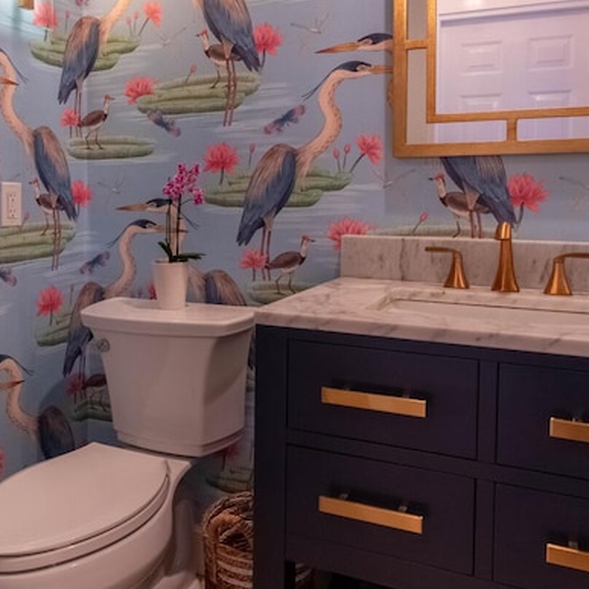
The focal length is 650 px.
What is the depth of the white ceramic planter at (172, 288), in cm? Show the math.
Endpoints: (170, 261), (170, 310)
Actual size ≈ 12.7 cm
Size in pixels = 310 − 261 = 49 px
Distance from the camera = focal length × actual size ÷ size in pixels = 650 × 12.7 ÷ 49 = 168.5 cm
